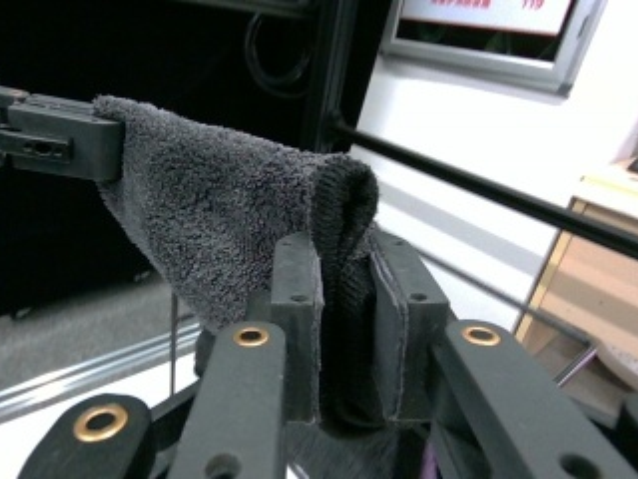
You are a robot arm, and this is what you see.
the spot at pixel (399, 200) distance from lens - 159.1 cm
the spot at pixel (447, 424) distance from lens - 7.0 cm
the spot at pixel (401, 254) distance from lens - 9.6 cm
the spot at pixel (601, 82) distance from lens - 107.9 cm
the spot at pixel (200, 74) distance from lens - 123.2 cm
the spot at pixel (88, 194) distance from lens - 121.5 cm
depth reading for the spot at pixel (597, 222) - 89.3 cm
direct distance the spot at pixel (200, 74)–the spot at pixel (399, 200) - 80.1 cm
